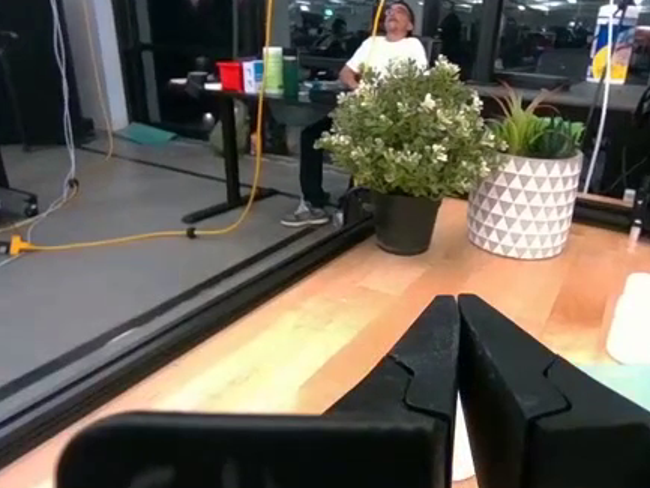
Query: Is the white patterned pot near 523,198's pixel x-coordinate greater than half the image width?
Result: yes
Query: To reach the white patterned pot near 523,198 from the image centre, should the gripper move towards or away from the image's left edge?
Result: away from
